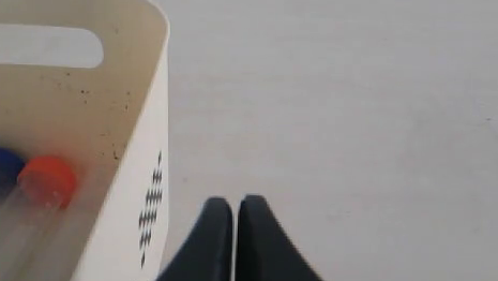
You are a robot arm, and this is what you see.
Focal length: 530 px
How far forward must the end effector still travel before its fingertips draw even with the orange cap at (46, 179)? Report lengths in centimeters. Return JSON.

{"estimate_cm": 19.6}

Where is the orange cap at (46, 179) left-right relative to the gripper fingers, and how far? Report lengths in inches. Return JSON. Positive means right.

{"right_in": -4.7}

